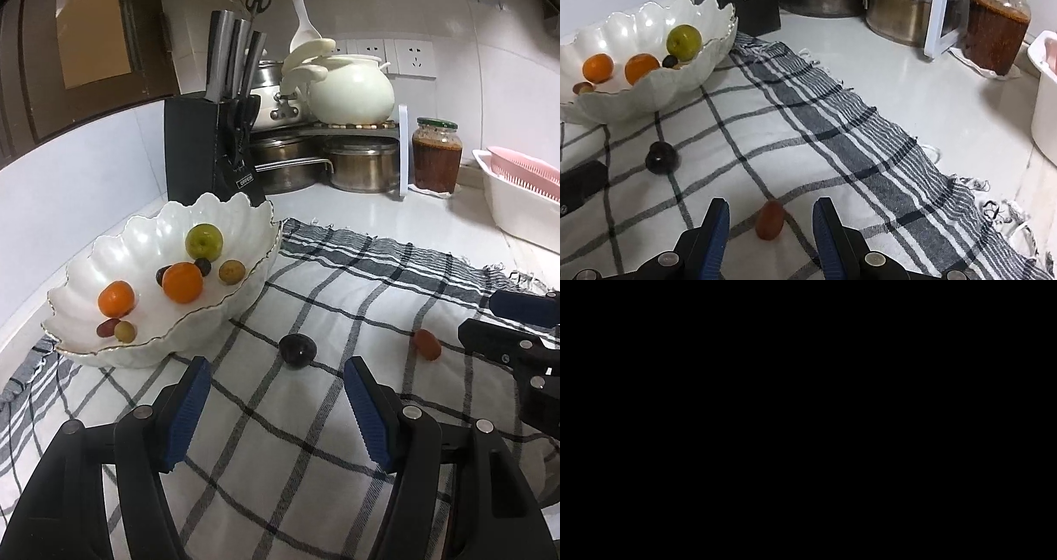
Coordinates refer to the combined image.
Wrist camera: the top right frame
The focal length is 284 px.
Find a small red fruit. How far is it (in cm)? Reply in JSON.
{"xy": [771, 219], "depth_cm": 17.8}
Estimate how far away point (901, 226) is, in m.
0.176
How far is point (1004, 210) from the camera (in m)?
0.168
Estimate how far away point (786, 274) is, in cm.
15.9
